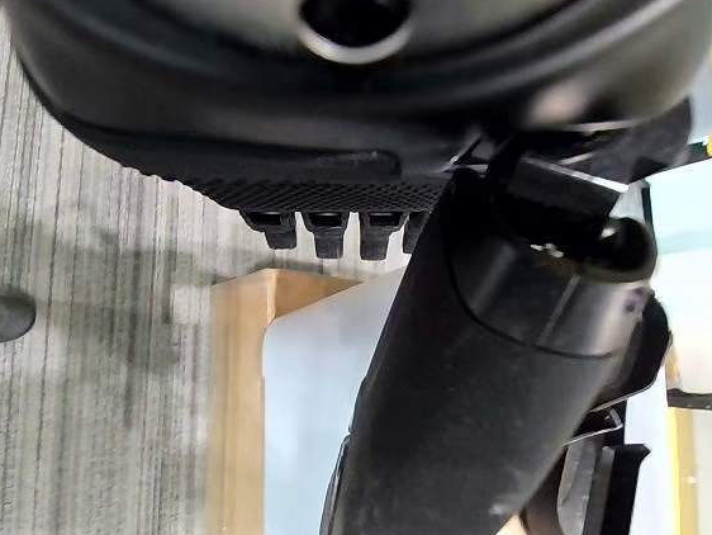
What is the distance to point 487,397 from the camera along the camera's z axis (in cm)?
6.3

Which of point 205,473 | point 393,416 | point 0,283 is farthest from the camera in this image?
point 205,473

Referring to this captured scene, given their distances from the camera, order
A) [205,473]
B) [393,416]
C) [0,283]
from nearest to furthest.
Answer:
[393,416] < [0,283] < [205,473]

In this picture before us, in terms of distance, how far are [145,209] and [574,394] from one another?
567mm

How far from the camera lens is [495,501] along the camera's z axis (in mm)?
70

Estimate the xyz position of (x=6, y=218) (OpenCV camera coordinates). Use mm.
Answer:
(-395, -55, 439)

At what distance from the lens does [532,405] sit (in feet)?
0.20

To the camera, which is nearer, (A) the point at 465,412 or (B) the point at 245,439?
(A) the point at 465,412

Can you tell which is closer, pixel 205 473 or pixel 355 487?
pixel 355 487

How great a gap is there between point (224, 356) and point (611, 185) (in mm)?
558

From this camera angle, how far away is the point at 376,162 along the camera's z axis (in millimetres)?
61

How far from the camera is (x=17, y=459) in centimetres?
41.6

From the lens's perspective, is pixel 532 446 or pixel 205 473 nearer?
pixel 532 446

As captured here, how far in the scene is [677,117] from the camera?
0.173 ft

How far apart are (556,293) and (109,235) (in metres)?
0.56

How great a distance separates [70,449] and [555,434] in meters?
0.56

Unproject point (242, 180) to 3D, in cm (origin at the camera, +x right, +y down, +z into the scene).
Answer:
(-2.1, -1.6, 7.3)

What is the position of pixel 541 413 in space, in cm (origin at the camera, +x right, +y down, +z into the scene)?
(3.1, 2.4, 6.3)

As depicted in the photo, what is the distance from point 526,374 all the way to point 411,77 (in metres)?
0.05

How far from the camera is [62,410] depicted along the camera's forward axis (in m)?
0.45

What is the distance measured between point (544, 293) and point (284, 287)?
429 mm

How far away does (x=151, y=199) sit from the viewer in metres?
0.53

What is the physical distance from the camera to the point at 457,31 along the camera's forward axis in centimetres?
4.4
